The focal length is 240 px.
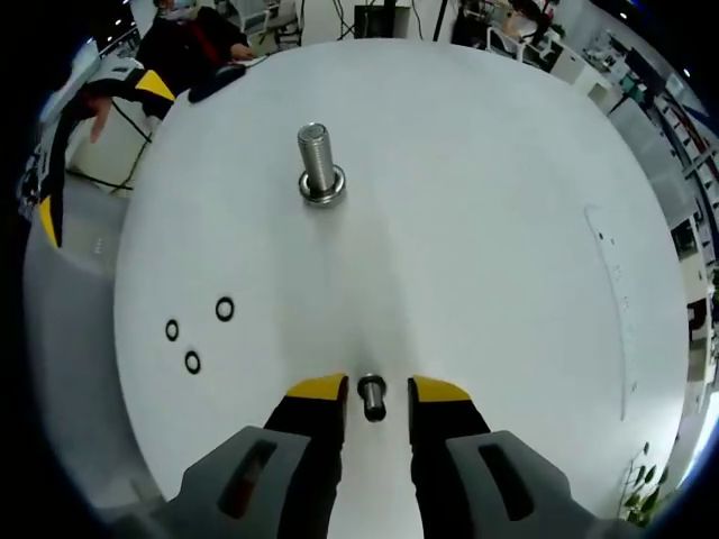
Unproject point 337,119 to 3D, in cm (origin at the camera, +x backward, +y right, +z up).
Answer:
(-20.9, -3.1, 16.1)

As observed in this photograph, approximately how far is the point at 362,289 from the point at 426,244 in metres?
0.058

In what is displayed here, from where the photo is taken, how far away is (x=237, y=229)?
17.4 cm

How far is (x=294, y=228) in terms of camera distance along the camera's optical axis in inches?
6.87

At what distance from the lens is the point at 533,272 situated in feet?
0.555

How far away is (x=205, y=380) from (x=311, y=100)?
30.4cm

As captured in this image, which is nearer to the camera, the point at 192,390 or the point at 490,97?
the point at 192,390

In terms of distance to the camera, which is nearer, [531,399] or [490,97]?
[531,399]

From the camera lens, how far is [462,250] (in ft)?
0.565

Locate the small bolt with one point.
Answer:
[371,396]

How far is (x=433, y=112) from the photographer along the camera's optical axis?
8.55 inches

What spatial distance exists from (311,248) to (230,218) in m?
0.082

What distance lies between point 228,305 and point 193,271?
5.1 cm

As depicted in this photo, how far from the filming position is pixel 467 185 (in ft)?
0.621

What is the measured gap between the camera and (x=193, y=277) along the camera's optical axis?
0.162 m

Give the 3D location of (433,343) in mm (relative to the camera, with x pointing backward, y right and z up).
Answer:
(-154, 45, -47)

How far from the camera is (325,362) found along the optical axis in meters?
0.149
